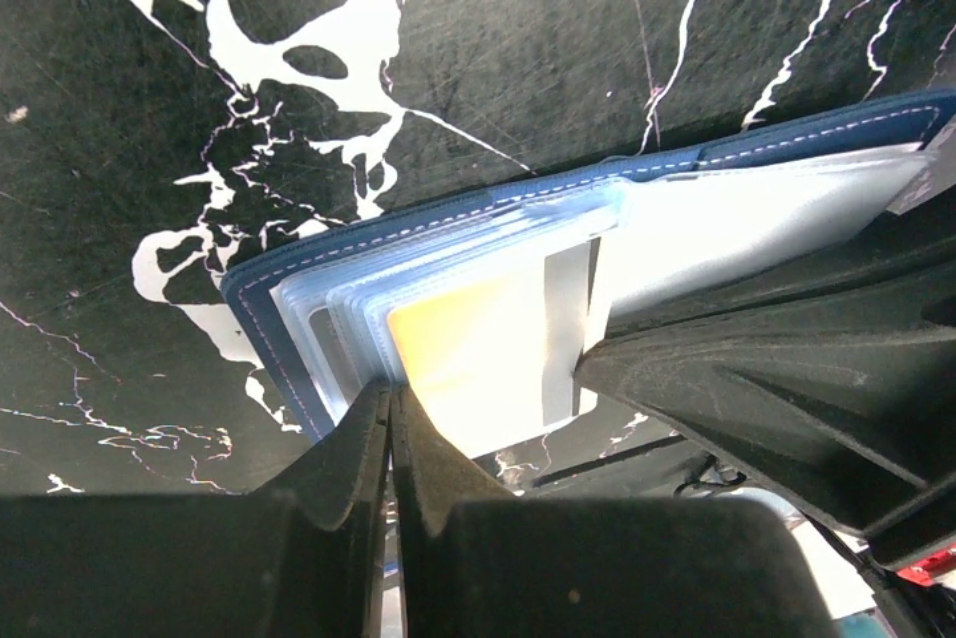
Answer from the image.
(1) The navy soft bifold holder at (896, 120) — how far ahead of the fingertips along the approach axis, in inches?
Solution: about 1.2 in
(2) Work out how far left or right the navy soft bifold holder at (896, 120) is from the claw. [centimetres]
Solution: right 11.1 cm
